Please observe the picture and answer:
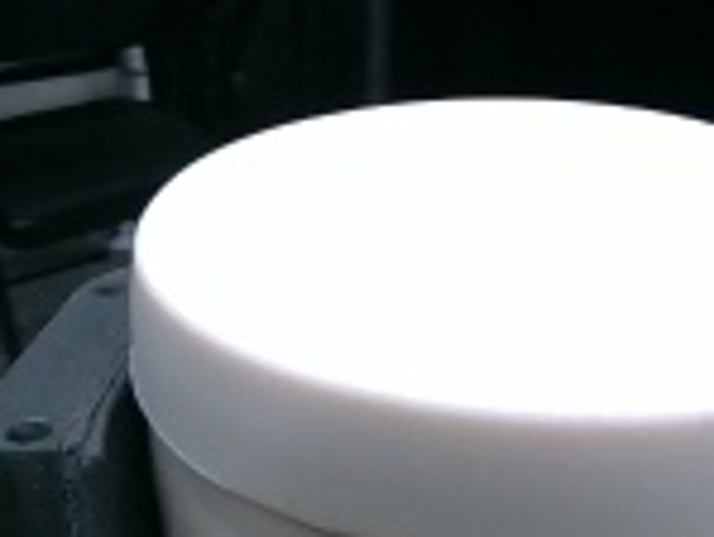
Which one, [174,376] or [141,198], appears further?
[141,198]

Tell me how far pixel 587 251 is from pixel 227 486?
0.030 m

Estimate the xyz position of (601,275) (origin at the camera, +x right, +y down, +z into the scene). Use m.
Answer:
(0.017, 0.001, 0.071)

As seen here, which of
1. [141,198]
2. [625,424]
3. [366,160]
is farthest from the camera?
[141,198]

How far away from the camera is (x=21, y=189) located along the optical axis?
1.514 metres

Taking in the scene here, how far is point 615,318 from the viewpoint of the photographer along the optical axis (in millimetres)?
66

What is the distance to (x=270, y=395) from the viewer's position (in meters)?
0.063

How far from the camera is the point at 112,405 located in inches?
3.14

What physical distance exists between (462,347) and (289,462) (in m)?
0.013

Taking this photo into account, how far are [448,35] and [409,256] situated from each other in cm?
125.3

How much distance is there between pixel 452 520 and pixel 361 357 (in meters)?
0.011

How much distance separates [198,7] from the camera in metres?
1.586

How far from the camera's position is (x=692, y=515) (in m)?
0.059

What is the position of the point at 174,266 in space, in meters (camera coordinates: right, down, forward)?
(-0.013, 0.000, 0.073)

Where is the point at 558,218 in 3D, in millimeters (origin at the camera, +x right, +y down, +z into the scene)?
(16, -4, 79)

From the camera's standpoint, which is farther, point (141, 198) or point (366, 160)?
point (141, 198)

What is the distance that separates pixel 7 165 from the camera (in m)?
1.590

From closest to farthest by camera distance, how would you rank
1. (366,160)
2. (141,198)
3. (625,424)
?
(625,424)
(366,160)
(141,198)

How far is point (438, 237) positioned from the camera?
0.250 ft

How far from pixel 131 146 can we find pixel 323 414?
5.510 feet

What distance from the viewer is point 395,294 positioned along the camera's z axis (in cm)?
6.9
